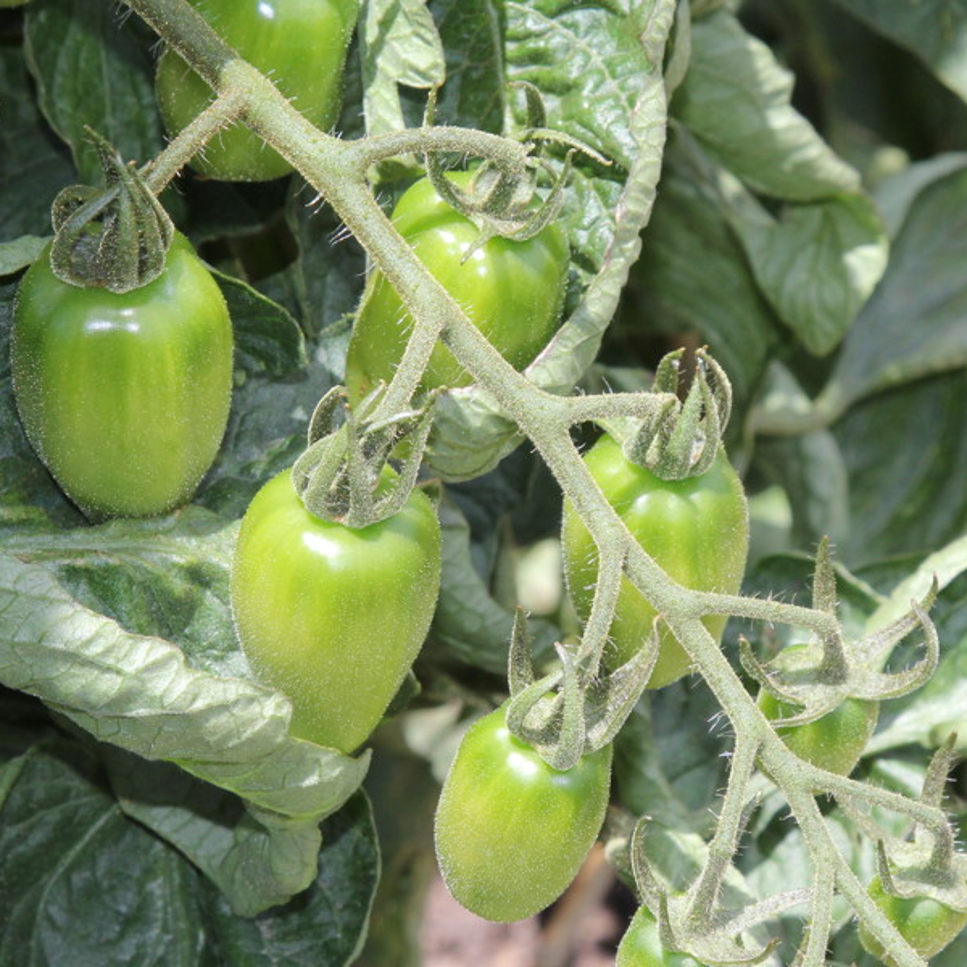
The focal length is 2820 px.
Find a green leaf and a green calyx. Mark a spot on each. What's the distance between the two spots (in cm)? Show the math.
Green leaf: pixel (83, 651), depth ~ 39.6 cm
Green calyx: pixel (110, 229), depth ~ 39.9 cm
Gap across the image ~ 6.0 cm
Depth gap = 39.9 - 39.6 = 0.3 cm
Distance = sqrt(gap across the image**2 + depth gap**2) = sqrt(6.0**2 + 0.3**2) = 6.0 cm
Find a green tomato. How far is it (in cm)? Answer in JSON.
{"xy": [334, 608], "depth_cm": 39.0}
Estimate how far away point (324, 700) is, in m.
0.40
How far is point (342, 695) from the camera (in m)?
0.40
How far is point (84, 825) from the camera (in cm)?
48.4
